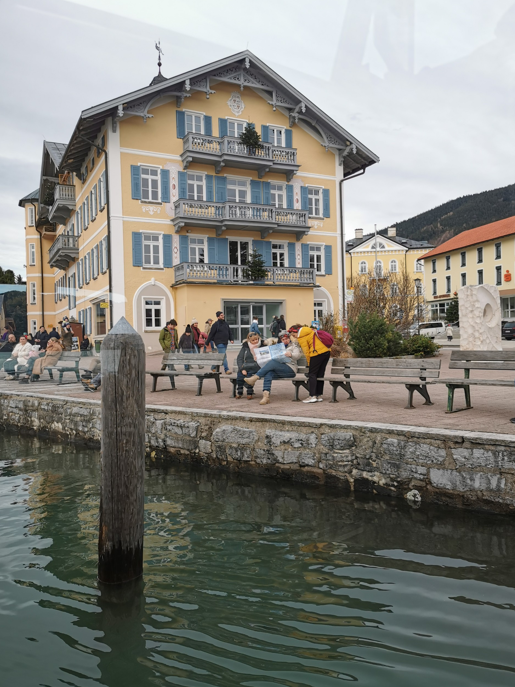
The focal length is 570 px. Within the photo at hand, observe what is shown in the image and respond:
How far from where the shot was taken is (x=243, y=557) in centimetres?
508

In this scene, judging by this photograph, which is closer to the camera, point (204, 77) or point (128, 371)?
point (128, 371)

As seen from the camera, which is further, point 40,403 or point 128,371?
point 40,403

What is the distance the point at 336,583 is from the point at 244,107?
97.7 feet

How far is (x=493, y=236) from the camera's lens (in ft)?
186

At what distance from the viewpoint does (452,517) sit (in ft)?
18.7

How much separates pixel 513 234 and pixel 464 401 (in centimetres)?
5005

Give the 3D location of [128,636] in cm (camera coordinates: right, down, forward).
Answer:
(-87, 198, 384)

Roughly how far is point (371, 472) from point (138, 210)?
23449 mm

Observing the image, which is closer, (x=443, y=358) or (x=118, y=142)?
(x=443, y=358)

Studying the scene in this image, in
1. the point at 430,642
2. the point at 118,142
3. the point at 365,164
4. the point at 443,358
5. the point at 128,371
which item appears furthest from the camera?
the point at 365,164

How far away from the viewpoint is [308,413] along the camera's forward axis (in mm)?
8376

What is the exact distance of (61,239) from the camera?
35053 millimetres

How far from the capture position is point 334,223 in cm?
3301

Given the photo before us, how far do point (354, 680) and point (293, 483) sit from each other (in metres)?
4.09

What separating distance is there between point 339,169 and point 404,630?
3194cm

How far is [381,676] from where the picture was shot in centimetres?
326

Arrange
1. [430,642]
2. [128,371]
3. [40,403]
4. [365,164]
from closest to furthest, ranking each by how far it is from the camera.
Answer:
[430,642] → [128,371] → [40,403] → [365,164]

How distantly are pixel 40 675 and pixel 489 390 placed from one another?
926 centimetres

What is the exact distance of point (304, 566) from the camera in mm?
4812

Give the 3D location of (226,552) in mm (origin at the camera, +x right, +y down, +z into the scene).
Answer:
(-280, 1909, 5199)

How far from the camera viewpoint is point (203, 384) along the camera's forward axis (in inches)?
531

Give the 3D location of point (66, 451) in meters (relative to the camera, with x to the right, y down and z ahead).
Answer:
(-3.53, 2.00, 10.55)
